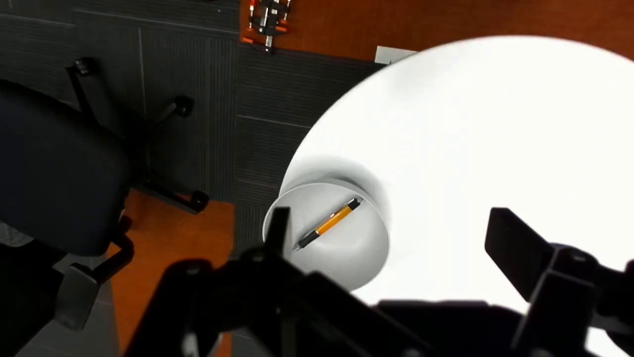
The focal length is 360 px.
Identify the one closer to the camera: the pen at pixel (331, 224) or point (190, 199).
Answer:
the pen at pixel (331, 224)
Tell me the distance between the round table at pixel (475, 129) and the pen at pixel (331, 224). Give it in centimetres. Roughly is fine.
Answer:
23 cm
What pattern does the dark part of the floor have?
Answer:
Thin lines or ridges
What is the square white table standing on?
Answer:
The table is round; it's above a carpeted floor.
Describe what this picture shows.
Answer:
A view from above of a round white table with a bowl at its edge holding an orange and black pen, black gripper jaws at the bottom, and an office chair on a dark and orange floor to the left.
